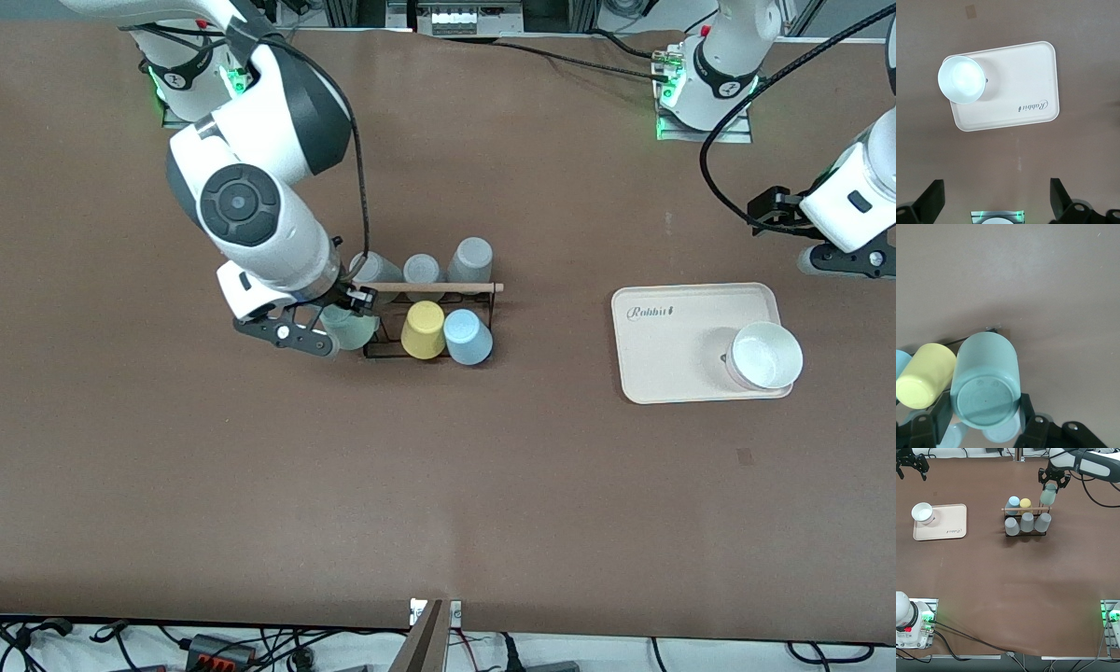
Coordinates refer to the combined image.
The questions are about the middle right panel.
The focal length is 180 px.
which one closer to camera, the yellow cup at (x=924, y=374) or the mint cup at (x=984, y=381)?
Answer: Of the yellow cup at (x=924, y=374) and the mint cup at (x=984, y=381), nearest the camera position is the mint cup.
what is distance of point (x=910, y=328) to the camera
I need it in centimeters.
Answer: The camera sees point (x=910, y=328) at a depth of 36.4 cm.
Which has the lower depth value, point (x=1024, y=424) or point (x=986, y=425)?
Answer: Point (x=1024, y=424) and point (x=986, y=425) differ in depth, and the closer of them is point (x=1024, y=424).
